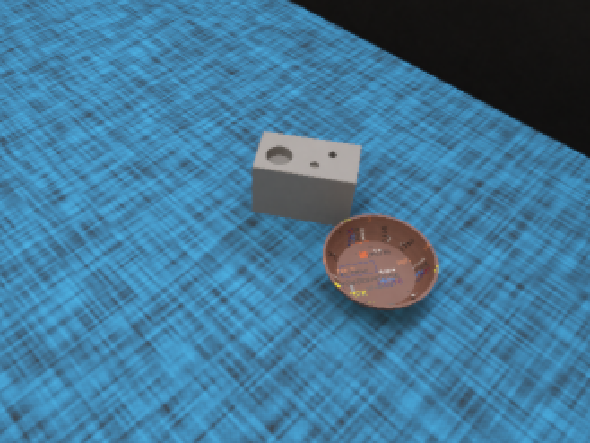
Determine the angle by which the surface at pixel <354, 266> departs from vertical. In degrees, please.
90
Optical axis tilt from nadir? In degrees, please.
39
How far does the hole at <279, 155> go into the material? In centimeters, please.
0.9
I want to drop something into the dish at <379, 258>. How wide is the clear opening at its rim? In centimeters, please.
6.9
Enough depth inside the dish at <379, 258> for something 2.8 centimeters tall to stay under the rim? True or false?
False
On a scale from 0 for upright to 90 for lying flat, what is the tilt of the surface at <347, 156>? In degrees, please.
90
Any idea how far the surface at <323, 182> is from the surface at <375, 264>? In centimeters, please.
6.5
